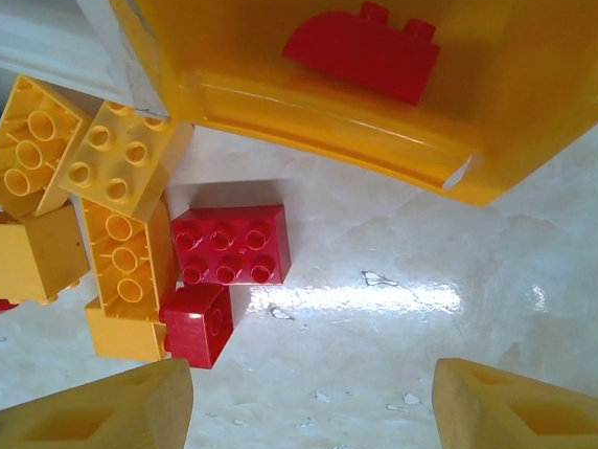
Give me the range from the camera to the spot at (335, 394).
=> Estimated at 22.2 cm.
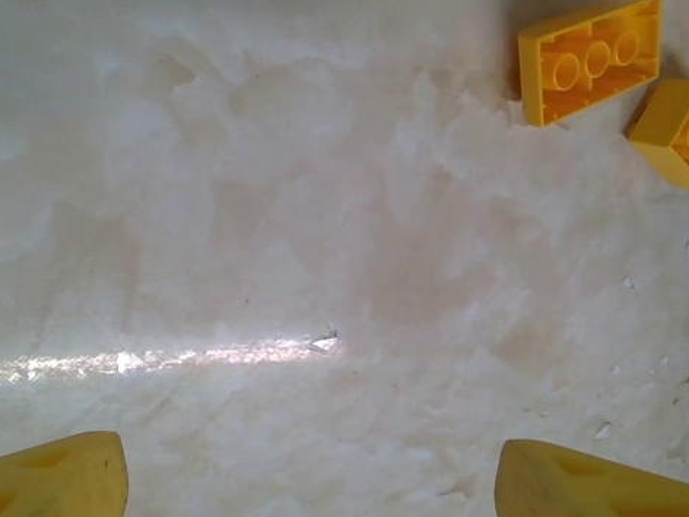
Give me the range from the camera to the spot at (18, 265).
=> Estimated at 15.4 cm.
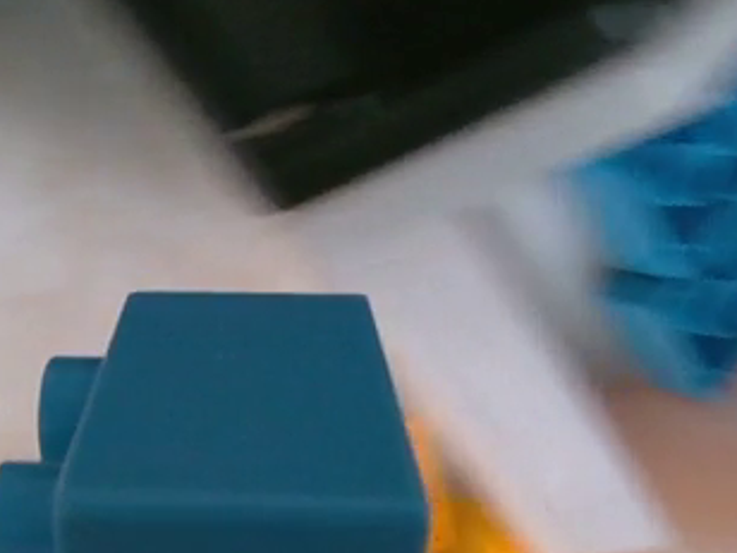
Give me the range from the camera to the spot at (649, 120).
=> Estimated at 14.0 cm.
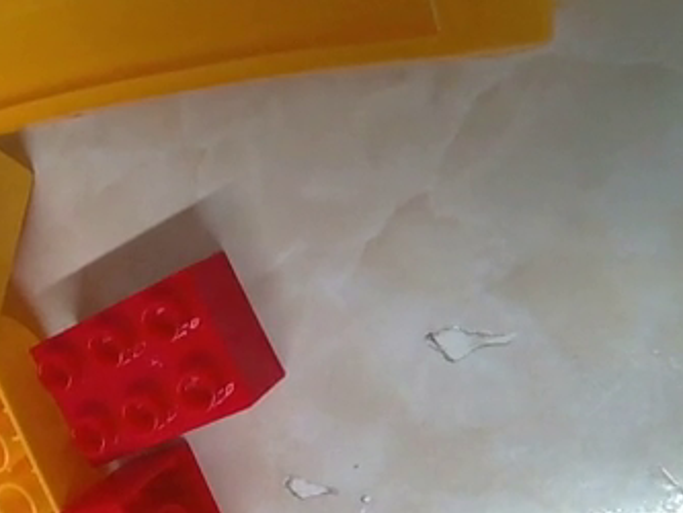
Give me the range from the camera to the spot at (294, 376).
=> Estimated at 18.1 cm.
